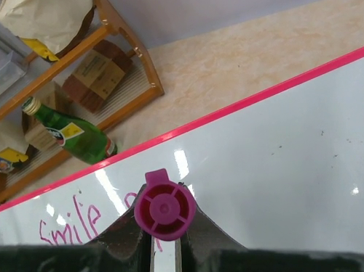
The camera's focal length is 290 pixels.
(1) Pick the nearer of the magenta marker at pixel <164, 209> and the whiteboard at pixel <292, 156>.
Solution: magenta marker
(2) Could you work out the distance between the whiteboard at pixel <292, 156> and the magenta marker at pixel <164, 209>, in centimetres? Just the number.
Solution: 14.1
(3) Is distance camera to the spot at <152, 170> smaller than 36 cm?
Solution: yes
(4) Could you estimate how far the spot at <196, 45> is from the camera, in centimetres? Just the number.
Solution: 61.2
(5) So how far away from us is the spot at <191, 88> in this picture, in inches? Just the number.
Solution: 21.7
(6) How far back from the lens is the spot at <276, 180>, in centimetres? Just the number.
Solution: 19.7
